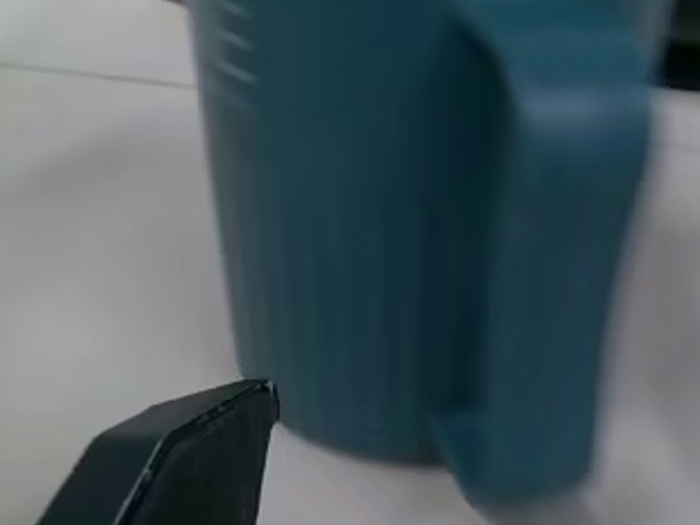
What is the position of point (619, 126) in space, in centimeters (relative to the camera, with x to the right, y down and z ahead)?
(3.2, -1.6, 10.7)

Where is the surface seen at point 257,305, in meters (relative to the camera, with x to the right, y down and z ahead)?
(-0.016, 0.008, 0.160)

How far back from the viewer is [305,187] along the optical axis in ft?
0.46

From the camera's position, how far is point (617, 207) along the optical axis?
110 millimetres

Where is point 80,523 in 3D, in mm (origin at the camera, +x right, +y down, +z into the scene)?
(-20, 19, 67)

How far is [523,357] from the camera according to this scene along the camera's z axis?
0.12m

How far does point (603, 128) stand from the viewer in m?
0.11

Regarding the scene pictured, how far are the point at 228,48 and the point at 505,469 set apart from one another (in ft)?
0.24

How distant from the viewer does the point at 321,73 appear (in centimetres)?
13.0

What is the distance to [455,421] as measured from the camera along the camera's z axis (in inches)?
6.00

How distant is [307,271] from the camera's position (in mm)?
148

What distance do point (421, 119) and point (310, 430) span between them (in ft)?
0.21

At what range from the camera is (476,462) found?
14.0 cm

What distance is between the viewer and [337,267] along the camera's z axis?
14.5cm
